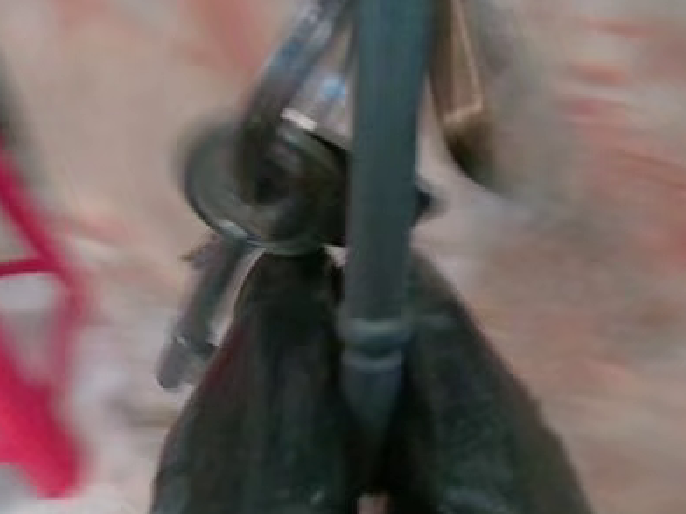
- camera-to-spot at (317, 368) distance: 6.7cm
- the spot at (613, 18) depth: 33.9cm
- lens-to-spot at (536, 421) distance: 6.7cm
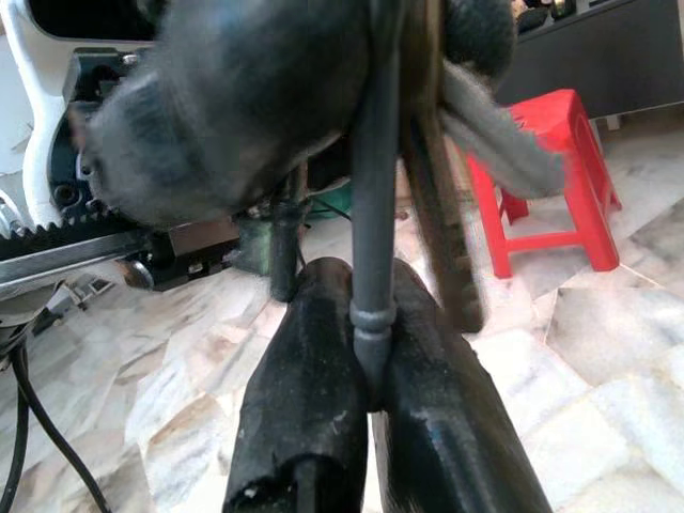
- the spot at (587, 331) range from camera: 104.9cm
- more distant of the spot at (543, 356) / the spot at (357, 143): The spot at (543, 356)
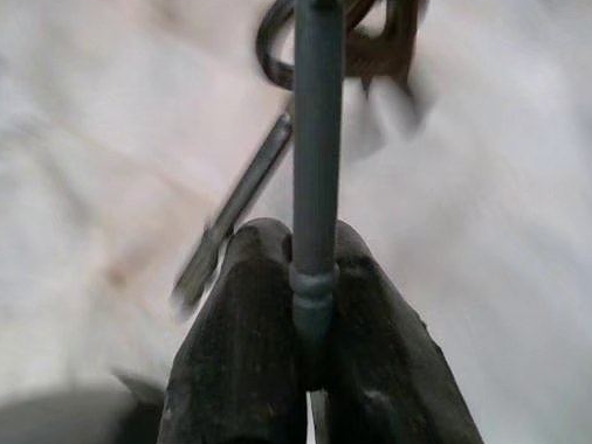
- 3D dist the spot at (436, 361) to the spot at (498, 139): 80.1cm
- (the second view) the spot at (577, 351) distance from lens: 102.0cm
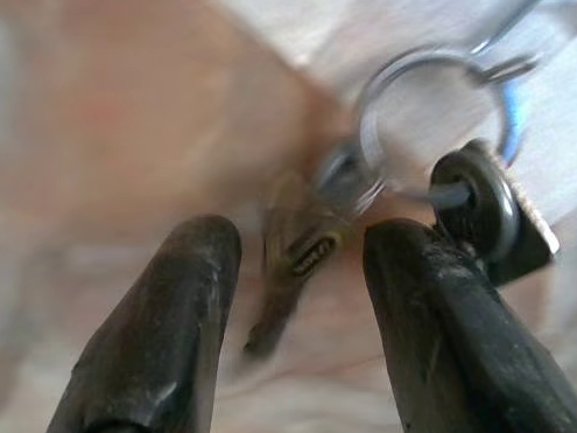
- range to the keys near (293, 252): 11.7cm
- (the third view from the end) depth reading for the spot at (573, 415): 90.9cm
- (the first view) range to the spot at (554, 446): 6.7cm
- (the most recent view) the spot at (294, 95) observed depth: 9.9cm
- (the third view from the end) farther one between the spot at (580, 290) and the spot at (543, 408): The spot at (580, 290)
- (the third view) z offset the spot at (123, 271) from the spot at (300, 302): 92.8cm
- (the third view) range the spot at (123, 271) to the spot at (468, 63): 79.4cm
